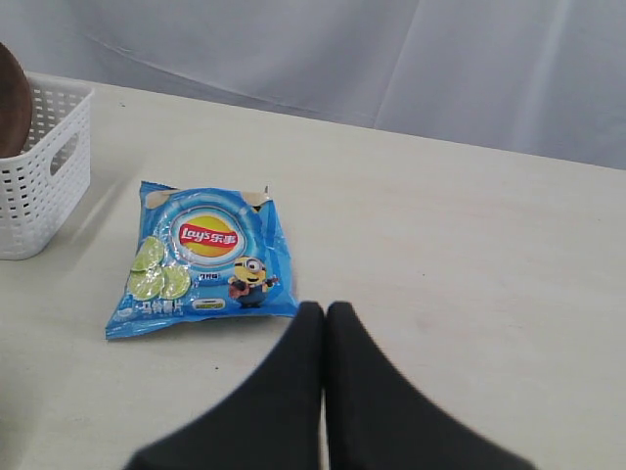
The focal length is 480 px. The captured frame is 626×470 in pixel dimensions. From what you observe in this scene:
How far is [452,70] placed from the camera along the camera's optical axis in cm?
86.1

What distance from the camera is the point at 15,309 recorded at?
1.124 ft

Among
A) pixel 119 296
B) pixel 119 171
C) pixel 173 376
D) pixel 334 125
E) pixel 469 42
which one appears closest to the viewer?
pixel 173 376

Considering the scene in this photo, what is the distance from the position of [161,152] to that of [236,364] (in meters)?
0.303

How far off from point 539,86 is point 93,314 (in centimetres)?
81.2

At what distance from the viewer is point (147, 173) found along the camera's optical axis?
0.510 meters

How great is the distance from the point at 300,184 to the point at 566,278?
0.283m

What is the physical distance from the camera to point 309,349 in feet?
0.301

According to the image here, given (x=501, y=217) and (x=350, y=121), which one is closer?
(x=501, y=217)

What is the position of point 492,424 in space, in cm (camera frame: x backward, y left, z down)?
(-32.2, -12.0, 13.8)

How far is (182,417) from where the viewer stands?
0.992 feet

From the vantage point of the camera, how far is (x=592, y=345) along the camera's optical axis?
39.9 centimetres

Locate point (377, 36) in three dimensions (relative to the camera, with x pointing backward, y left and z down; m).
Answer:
(-0.852, -0.115, -0.314)

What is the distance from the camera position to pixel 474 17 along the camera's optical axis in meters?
0.814

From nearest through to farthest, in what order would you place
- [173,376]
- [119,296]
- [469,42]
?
1. [173,376]
2. [119,296]
3. [469,42]

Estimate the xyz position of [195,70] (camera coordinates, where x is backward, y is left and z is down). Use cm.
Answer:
(-91.0, 21.9, -27.3)

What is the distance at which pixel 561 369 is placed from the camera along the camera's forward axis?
372 mm

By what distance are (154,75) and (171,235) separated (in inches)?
25.39

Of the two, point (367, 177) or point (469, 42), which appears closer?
point (367, 177)

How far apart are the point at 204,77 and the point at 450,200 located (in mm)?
565

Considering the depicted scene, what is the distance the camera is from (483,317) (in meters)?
0.406

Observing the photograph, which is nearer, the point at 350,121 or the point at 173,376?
the point at 173,376

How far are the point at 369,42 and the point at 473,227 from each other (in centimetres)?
47.3
